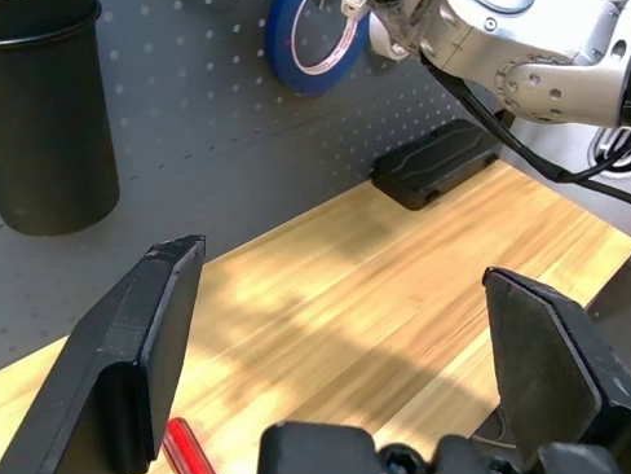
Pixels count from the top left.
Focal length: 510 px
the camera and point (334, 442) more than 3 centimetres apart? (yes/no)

Yes

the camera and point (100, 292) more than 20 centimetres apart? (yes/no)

Yes

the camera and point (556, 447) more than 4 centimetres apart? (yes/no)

Yes

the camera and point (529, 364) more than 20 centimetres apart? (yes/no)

No

